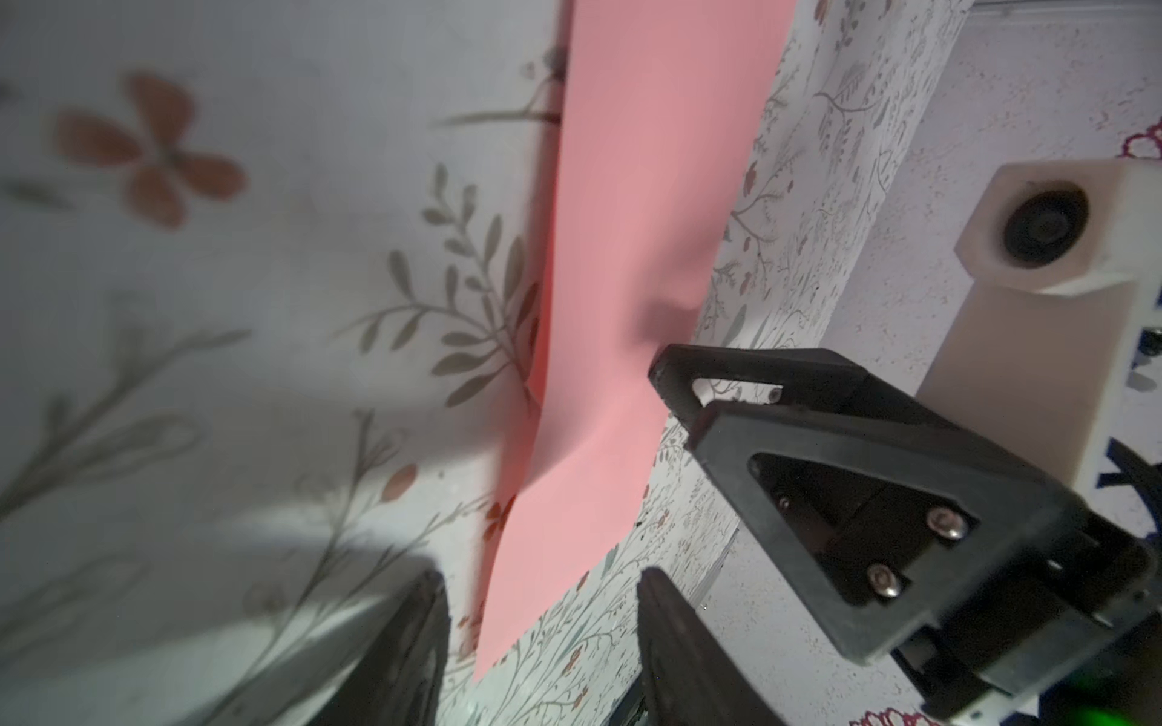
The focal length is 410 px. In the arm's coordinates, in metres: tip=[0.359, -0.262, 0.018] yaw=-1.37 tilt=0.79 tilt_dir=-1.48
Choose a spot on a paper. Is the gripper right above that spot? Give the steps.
Paper: at (642, 188)
Going straight down, the gripper lands at: (487, 537)
Gap right in the image ≈ 0.052 m
Gap up in the image ≈ 0.075 m
Image right, in the arm's axes = (cos(yaw), sin(yaw)) = (cos(-1.37), sin(-1.37)) = (0.199, -0.980)
Image up, in the arm's axes = (-sin(yaw), cos(yaw)) = (0.980, 0.199)
Move = gap right × image right + gap up × image up = 0.052 × (0.199, -0.980) + 0.075 × (0.980, 0.199) = (0.084, -0.036) m
Goal = tip + move = (0.359, -0.262) + (0.084, -0.036) = (0.443, -0.298) m
Length of the move = √(0.084² + (-0.036)²) = 0.091 m
Lined up (within 0.02 m)? 0.091 ≥ 0.02, so no
